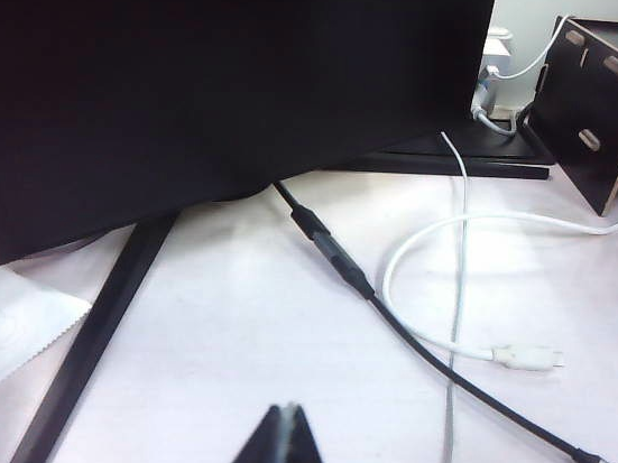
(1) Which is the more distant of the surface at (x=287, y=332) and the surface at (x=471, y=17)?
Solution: surface at (x=471, y=17)
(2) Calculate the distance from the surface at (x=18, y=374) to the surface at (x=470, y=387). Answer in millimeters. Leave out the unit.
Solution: 227
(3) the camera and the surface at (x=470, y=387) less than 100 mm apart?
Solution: No
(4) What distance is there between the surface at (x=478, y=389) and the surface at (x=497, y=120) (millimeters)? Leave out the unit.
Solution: 390
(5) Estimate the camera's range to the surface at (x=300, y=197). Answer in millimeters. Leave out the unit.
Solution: 420
